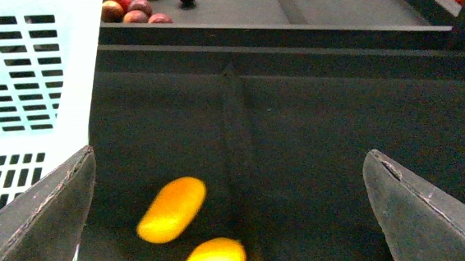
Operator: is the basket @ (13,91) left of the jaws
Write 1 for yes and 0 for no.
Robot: 1
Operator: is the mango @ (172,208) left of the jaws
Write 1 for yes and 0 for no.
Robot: 1
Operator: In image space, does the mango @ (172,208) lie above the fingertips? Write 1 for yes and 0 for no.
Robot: 0.
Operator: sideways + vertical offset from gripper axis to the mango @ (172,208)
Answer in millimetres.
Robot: 51 millimetres left, 309 millimetres down.
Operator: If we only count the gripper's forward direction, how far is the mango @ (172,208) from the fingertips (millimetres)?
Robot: About 235 millimetres.
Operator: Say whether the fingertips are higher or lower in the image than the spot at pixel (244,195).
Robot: Higher.
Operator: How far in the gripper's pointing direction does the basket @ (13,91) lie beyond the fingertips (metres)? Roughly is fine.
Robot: About 0.21 metres.
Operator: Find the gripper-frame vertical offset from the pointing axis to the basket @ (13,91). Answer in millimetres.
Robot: 104 millimetres down.
